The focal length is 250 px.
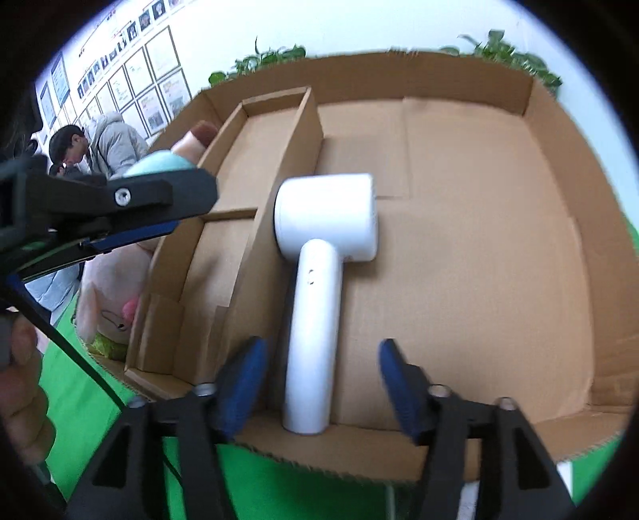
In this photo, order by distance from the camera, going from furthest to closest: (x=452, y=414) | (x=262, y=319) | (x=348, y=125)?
1. (x=348, y=125)
2. (x=262, y=319)
3. (x=452, y=414)

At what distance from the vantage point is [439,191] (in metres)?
0.174

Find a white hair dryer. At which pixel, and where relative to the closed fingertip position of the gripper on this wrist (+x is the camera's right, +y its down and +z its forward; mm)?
(320, 280), offset (-1, -34, 6)

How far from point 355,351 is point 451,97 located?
0.307 m

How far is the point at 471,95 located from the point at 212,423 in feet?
1.225

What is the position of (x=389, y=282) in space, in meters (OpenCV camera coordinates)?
(0.046, 0.004, 0.158)

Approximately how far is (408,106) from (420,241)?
0.184 m

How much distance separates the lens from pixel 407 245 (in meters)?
0.165

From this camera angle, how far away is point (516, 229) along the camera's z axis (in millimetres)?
146

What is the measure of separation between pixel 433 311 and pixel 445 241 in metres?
0.052

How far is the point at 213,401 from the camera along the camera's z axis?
0.242 ft

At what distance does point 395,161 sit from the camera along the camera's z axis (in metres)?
0.195

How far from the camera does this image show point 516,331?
0.124 meters

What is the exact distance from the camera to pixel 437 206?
17.0 cm

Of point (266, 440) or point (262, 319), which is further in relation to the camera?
point (262, 319)

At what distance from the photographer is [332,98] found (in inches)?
9.89

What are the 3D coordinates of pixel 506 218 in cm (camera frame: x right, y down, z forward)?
(14.9, -4.6, 15.2)

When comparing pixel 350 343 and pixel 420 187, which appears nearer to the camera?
pixel 350 343
